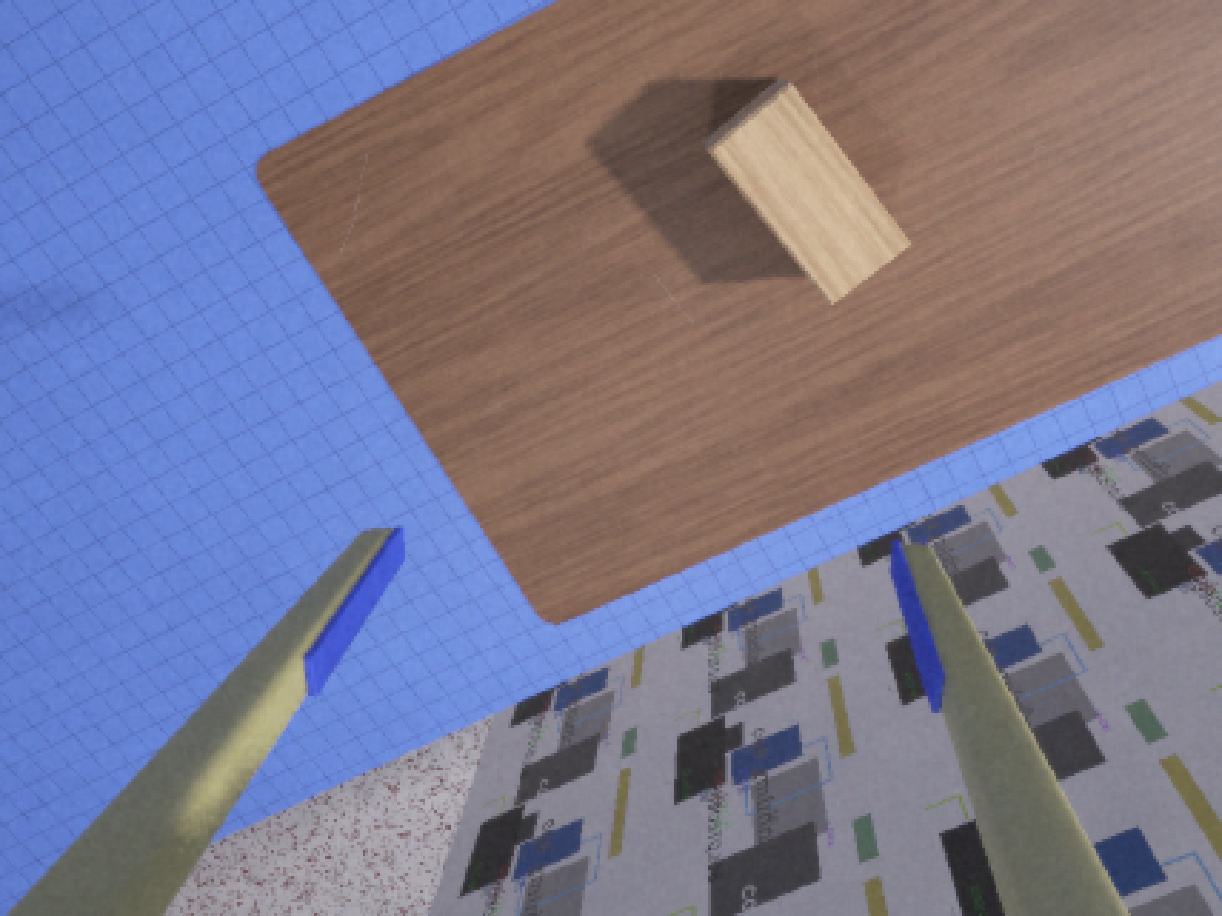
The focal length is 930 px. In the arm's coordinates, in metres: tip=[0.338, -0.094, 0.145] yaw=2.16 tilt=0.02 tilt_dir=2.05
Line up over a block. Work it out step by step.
Block: pixel (806, 192)
Spot straight below the gripper: (687, 246)
Offset right in the picture: about 0.040 m
Offset up in the picture: about 0.029 m
Picture right, in the arm's axes = (cos(yaw), sin(yaw)) = (cos(2.16), sin(2.16)) = (-0.556, 0.831)
Picture up, in the arm's axes = (-sin(yaw), cos(yaw)) = (-0.831, -0.556)
Move = offset right * picture right + offset up * picture up = 0.040 * (-0.556, 0.831) + 0.029 * (-0.831, -0.556) = (-0.046, 0.017) m
New position = tip + move = (0.338, -0.094) + (-0.046, 0.017) = (0.292, -0.077) m
Length of the move = sqrt((-0.046)^2 + 0.017^2) = 0.049 m
Lined up before the move (within 0.02 m)? 0.049 >= 0.02, so no
